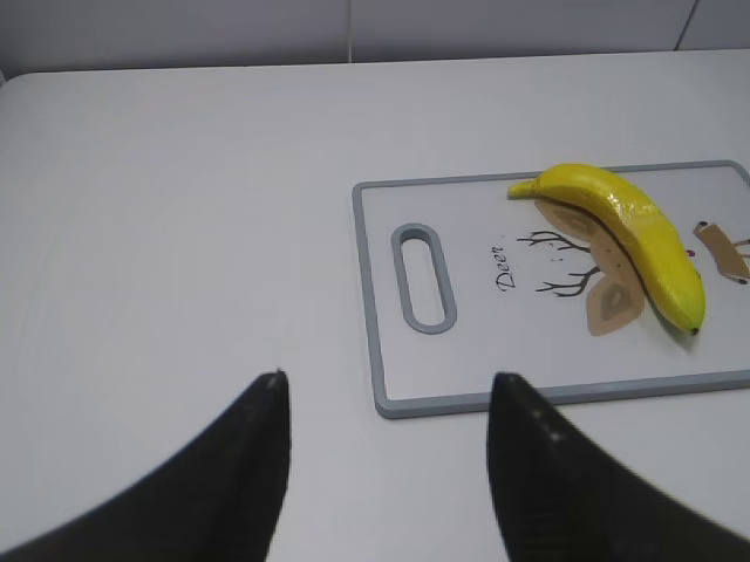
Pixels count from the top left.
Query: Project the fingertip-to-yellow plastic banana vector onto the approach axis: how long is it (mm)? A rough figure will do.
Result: 316 mm
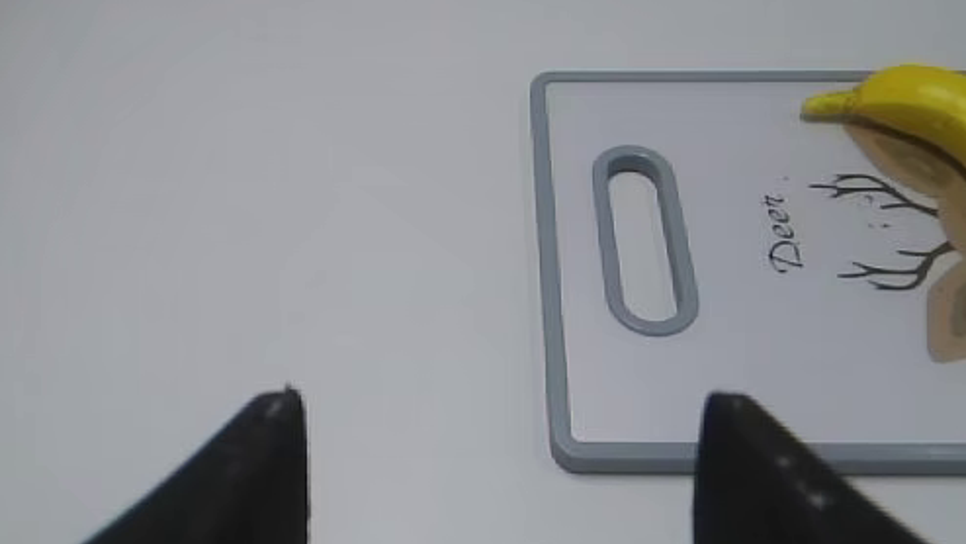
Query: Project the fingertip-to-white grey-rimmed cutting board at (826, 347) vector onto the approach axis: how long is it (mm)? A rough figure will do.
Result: 261 mm
